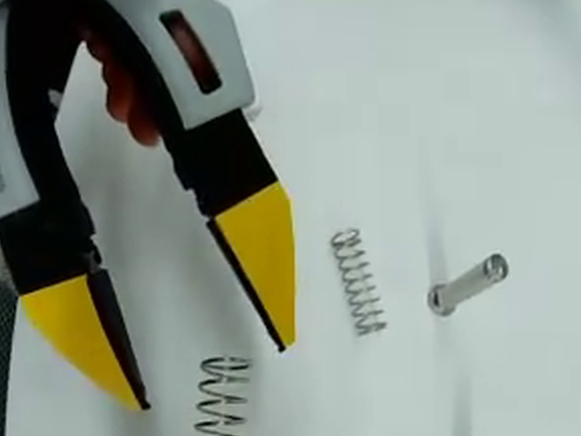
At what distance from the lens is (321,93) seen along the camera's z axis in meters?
0.267

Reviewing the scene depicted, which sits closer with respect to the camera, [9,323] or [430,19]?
[9,323]

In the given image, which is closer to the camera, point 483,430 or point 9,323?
point 483,430

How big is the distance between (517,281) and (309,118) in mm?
157

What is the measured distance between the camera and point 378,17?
31.2 cm

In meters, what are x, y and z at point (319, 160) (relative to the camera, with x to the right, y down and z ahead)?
(0.017, -0.033, 0.244)

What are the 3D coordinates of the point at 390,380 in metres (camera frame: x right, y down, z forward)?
(0.052, 0.077, 0.196)

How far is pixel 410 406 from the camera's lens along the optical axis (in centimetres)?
19.1

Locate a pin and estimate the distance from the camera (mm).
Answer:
(467, 285), 183 mm

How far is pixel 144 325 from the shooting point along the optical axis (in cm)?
19.3

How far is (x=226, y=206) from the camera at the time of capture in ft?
0.367

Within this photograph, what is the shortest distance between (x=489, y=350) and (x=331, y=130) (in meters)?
0.153

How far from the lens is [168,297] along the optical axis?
0.658 feet

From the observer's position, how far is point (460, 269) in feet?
0.742

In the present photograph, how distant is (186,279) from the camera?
205 mm

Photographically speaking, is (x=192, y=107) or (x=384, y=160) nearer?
(x=192, y=107)

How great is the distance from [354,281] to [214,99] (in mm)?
133

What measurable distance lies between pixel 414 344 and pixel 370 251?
0.053 m

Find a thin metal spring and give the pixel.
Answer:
(220, 412)
